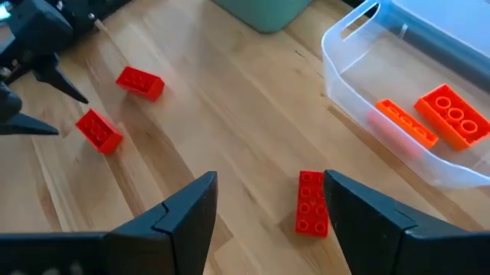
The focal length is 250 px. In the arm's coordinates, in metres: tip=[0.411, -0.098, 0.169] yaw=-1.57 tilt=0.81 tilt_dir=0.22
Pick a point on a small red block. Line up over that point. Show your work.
Small red block: at (311, 213)
Going straight down, the gripper lands at: (295, 220)
Offset right in the picture ≈ 0.016 m
Offset up in the picture ≈ 0.007 m
Picture right, in the arm's axes = (cos(yaw), sin(yaw)) = (cos(-1.57), sin(-1.57)) = (0.001, -1.000)
Picture up, in the arm's axes = (-sin(yaw), cos(yaw)) = (1.000, 0.001)
Move = offset right * picture right + offset up * picture up = 0.016 * (0.001, -1.000) + 0.007 * (1.000, 0.001) = (0.007, -0.016) m
New position = tip + move = (0.411, -0.098) + (0.007, -0.016) = (0.418, -0.114) m
Length of the move = sqrt(0.007^2 + (-0.016)^2) = 0.017 m
Lined up before the move (within 0.02 m)? 0.017 < 0.02, so yes
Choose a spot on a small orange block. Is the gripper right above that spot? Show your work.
Small orange block: at (456, 121)
Going straight down, the gripper lands at: (295, 220)
Offset right in the picture ≈ 0.167 m
Offset up in the picture ≈ 0.092 m
Picture right, in the arm's axes = (cos(yaw), sin(yaw)) = (cos(-1.57), sin(-1.57)) = (0.001, -1.000)
Picture up, in the arm's axes = (-sin(yaw), cos(yaw)) = (1.000, 0.001)
Move = offset right * picture right + offset up * picture up = 0.167 * (0.001, -1.000) + 0.092 * (1.000, 0.001) = (0.092, -0.167) m
New position = tip + move = (0.411, -0.098) + (0.092, -0.167) = (0.503, -0.265) m
Length of the move = sqrt(0.092^2 + (-0.167)^2) = 0.191 m
Lined up (within 0.02 m)? 0.191 >= 0.02, so no
